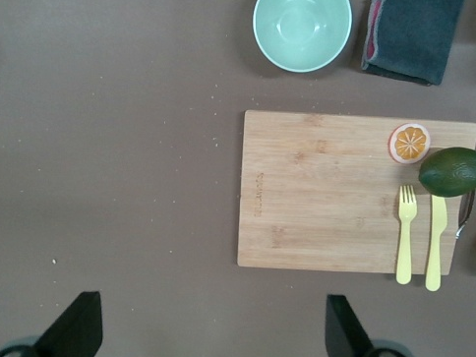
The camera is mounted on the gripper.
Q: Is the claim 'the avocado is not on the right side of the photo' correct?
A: no
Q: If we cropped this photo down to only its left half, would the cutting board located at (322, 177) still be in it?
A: no
